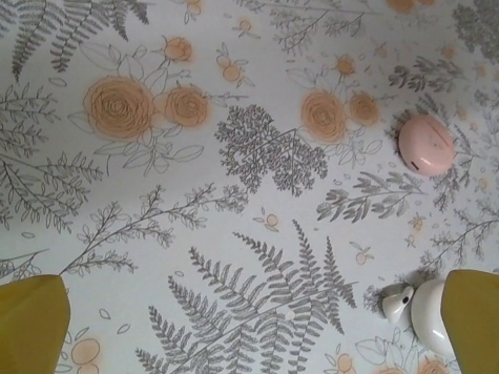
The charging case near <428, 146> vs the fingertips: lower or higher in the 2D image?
Higher
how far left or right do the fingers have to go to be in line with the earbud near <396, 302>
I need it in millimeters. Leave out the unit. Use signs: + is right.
+98
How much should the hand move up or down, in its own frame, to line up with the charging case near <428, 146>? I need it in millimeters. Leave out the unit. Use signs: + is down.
+70
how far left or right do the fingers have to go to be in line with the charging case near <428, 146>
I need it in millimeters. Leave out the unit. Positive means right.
+138
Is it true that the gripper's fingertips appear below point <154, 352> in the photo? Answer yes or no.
No
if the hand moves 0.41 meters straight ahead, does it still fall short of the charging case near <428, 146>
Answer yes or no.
No
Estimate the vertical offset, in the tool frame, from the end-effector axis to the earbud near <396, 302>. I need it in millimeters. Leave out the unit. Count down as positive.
+144
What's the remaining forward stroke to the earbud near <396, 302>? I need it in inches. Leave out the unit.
5.1
